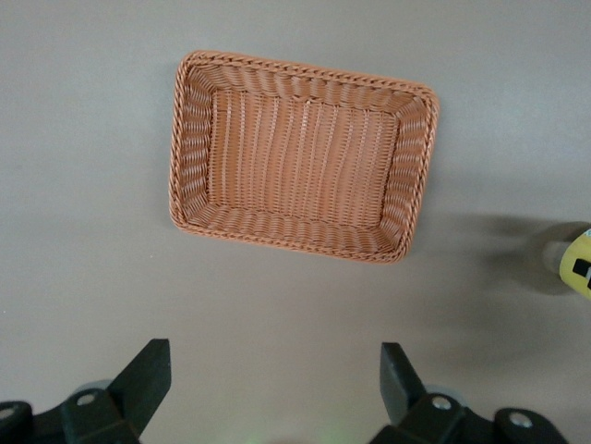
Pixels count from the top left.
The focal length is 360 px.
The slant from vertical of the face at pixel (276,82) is 25°.
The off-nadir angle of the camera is 13°.
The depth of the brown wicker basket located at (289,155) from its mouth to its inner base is 5.8 centimeters.
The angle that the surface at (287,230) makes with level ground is 66°.
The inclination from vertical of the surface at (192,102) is 24°.
